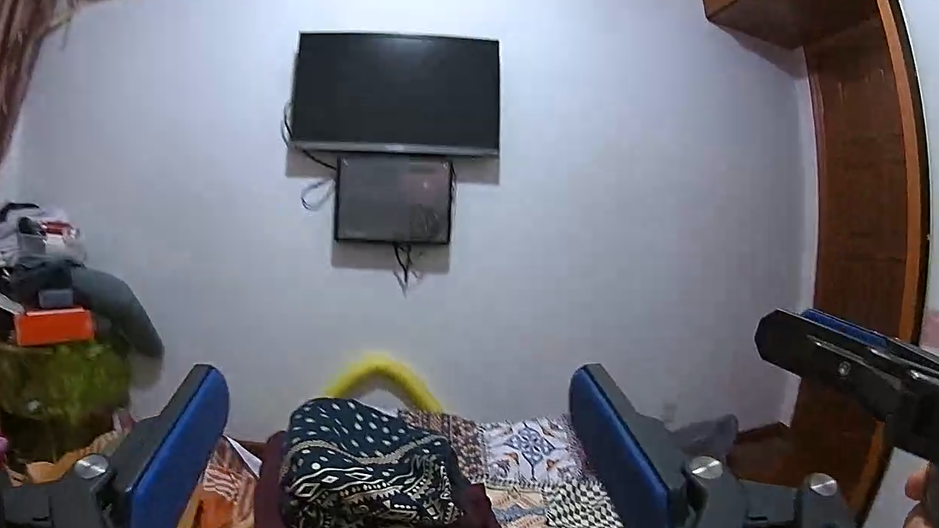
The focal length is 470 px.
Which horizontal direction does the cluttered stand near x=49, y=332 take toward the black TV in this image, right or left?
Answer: Right.
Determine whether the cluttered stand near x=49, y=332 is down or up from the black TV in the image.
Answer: Down.
